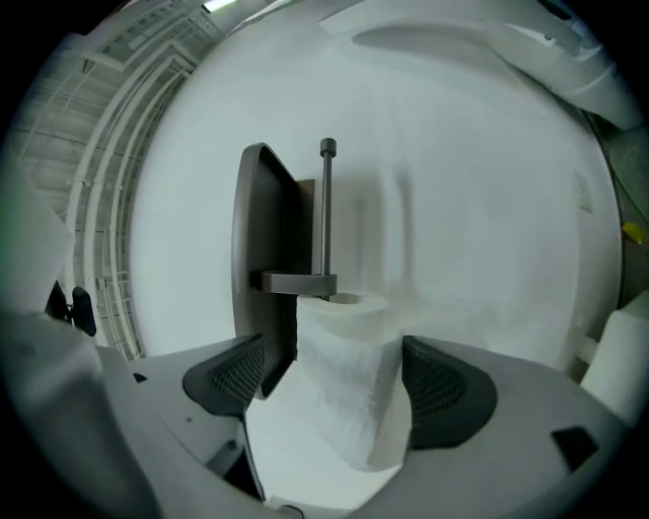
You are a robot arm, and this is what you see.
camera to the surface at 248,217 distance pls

about 0.122m

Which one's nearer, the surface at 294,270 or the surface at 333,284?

the surface at 333,284

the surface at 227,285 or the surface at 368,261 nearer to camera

the surface at 368,261

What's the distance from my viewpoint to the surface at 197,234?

about 0.286m

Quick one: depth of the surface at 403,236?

about 0.181m

